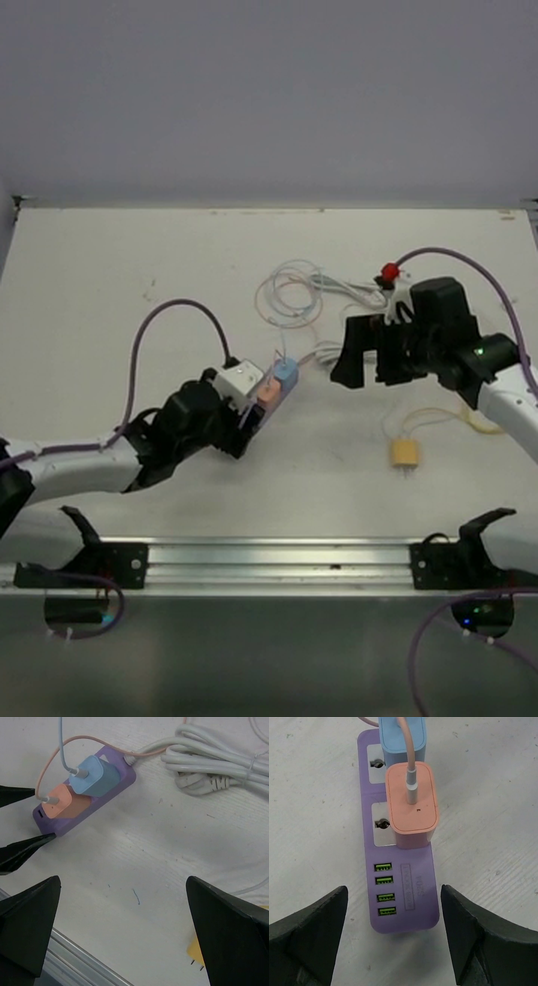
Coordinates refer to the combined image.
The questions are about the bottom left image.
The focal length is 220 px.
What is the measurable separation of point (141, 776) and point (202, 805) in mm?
85

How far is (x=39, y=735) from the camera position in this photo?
1.091 feet

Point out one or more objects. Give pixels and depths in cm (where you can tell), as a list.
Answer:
- strip (123, 773): 26.6 cm
- bundled white cable (221, 770)

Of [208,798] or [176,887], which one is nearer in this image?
[208,798]

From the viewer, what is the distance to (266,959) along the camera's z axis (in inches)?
2.65

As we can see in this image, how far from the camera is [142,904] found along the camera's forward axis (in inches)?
12.18

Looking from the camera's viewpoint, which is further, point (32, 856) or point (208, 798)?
point (32, 856)

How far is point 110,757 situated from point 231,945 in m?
0.25

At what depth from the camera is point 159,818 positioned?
11.16 inches

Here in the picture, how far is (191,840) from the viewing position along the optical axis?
27.3 centimetres

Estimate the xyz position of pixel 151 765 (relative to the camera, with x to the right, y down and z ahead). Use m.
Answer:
(0.021, -0.107, 0.277)

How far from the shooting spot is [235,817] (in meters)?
0.25

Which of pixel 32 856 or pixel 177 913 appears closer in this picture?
pixel 177 913

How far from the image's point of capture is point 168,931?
0.986 feet

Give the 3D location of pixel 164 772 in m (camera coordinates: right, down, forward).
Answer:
(0.037, -0.097, 0.272)

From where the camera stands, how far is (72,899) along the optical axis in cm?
35.4

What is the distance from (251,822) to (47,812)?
232 millimetres

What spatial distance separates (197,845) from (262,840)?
0.07m
